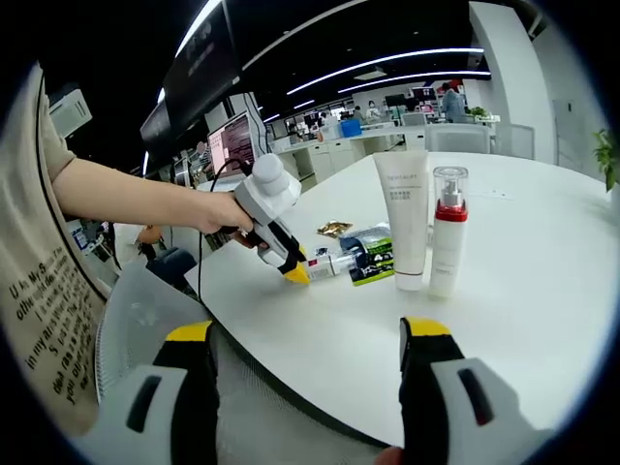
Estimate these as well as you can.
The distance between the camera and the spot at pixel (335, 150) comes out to 268.2 cm.
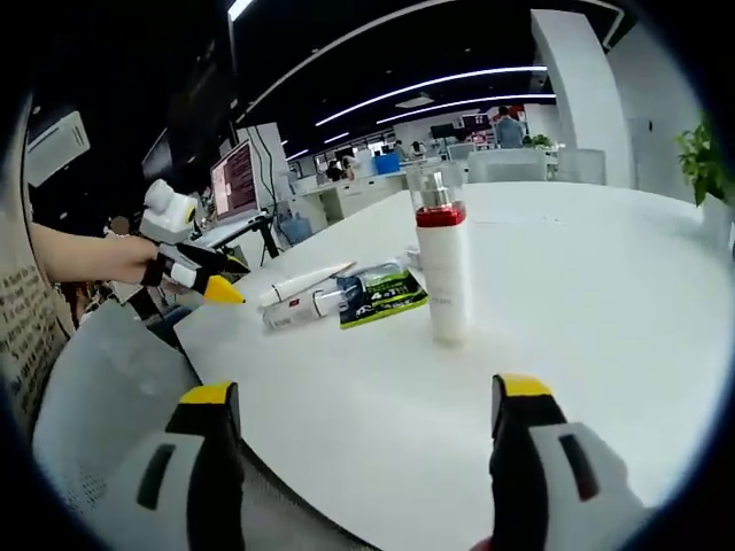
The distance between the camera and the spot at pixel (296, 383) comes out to 22.2 cm.
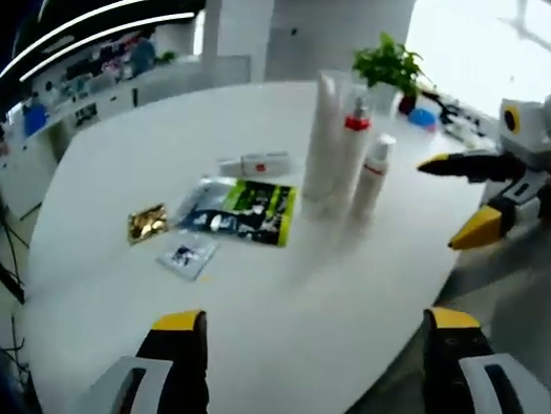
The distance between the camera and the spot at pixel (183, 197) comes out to 32.6 cm.
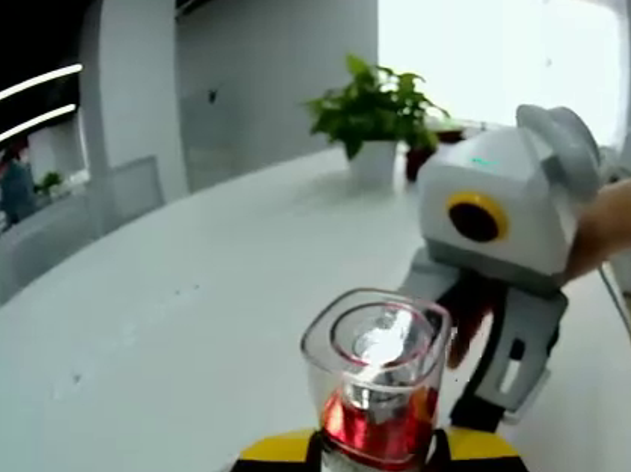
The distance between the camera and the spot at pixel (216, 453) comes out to 20.5 cm.
